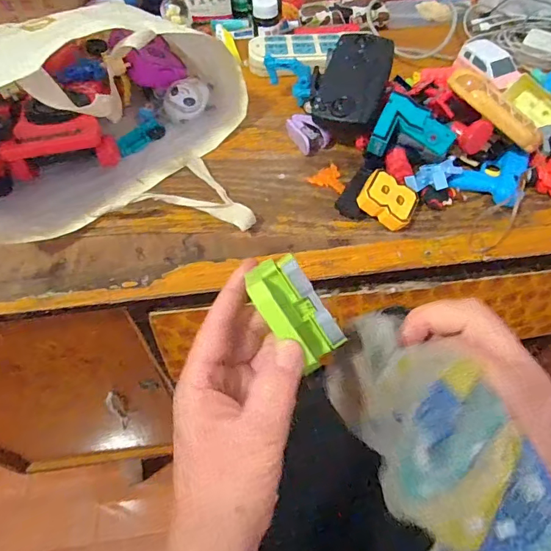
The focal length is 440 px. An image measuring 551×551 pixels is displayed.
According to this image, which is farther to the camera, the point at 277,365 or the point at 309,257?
the point at 309,257

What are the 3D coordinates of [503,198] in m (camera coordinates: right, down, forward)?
(0.266, -0.091, 0.490)

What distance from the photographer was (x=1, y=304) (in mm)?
454

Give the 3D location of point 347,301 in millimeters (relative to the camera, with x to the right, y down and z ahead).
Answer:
(80, 26, 486)

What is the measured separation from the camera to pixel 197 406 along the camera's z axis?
0.24 m

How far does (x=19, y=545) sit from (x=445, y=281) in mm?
1171

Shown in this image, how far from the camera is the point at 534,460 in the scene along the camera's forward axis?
20.2 cm

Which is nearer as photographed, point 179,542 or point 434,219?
point 179,542

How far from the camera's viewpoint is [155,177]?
53.4 cm

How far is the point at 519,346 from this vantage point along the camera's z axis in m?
0.23

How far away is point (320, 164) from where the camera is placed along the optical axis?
1.790ft

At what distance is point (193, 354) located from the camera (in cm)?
25.7

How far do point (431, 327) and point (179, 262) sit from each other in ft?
0.97

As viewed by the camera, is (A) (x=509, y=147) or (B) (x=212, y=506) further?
(A) (x=509, y=147)

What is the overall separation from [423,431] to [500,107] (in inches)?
16.64

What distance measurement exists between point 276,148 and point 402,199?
189 millimetres

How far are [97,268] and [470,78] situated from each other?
46.2 centimetres

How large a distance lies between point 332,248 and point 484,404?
0.29 meters

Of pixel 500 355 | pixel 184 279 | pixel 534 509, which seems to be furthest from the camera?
pixel 184 279

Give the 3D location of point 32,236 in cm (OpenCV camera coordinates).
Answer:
(-24.9, -4.3, 46.3)

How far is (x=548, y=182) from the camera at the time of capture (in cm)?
49.1

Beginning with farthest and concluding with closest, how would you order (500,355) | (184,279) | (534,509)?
1. (184,279)
2. (500,355)
3. (534,509)

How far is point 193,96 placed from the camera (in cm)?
56.9
